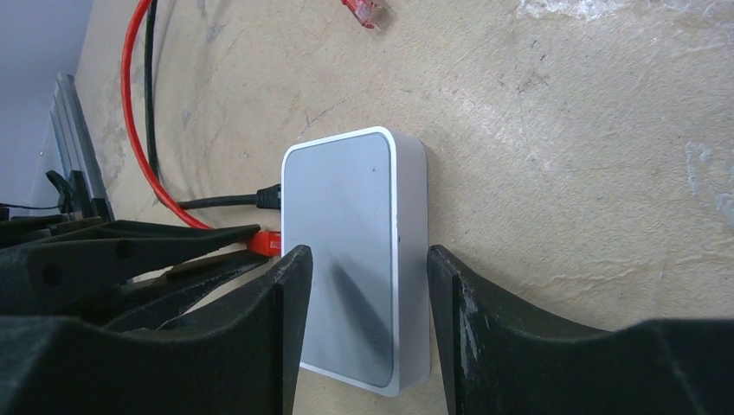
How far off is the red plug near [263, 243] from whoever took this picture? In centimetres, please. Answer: 20.5
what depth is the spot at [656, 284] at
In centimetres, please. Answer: 10.7
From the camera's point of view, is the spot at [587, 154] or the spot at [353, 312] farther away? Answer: spot at [353, 312]
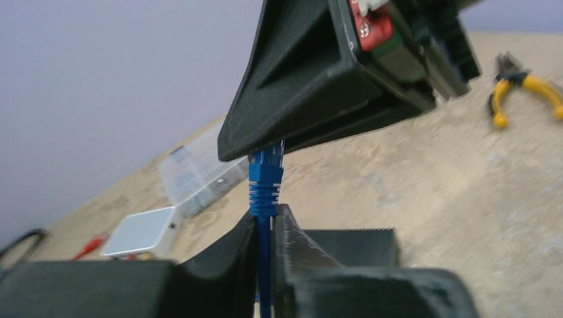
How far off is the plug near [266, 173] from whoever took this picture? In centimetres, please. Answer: 11.7
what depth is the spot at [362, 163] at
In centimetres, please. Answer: 35.2
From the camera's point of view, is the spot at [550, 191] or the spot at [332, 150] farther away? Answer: spot at [332, 150]
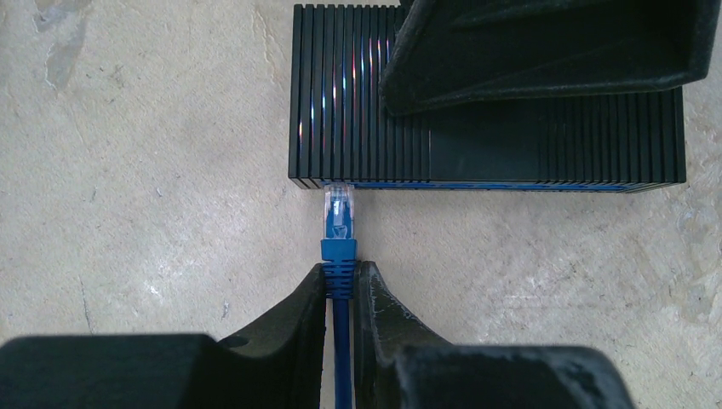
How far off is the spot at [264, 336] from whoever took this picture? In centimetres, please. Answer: 7.4
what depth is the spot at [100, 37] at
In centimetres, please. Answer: 16.5
